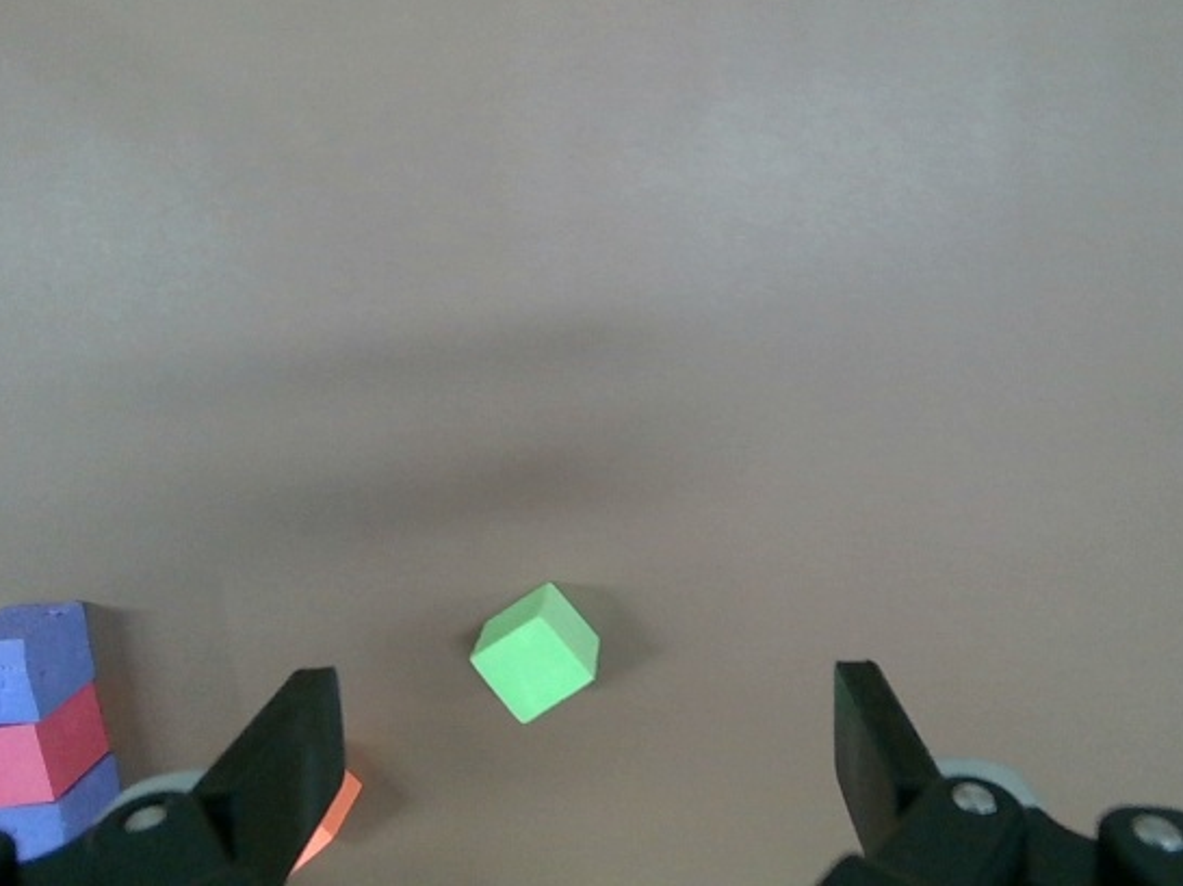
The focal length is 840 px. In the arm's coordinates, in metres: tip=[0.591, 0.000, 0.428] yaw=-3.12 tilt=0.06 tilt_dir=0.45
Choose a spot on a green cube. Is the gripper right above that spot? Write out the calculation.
Green cube: at (538, 648)
Where the gripper would land: (658, 368)
Error right in the picture ≈ -0.079 m
Error up in the picture ≈ -0.180 m
Picture right, in the arm's axes = (cos(yaw), sin(yaw)) = (cos(-3.12), sin(-3.12)) = (-1.000, -0.022)
Picture up, in the arm's axes = (-sin(yaw), cos(yaw)) = (0.022, -1.000)
Move = error right · picture right + error up · picture up = -0.079 · (-1.000, -0.022) + (-0.180) · (0.022, -1.000) = (0.075, 0.182) m
New position = tip + move = (0.591, 0.000) + (0.075, 0.182) = (0.666, 0.182) m
Distance to move = √(0.075² + 0.182²) = 0.197 m
Lined up (within 0.02 m)? 0.197 ≥ 0.02, so no
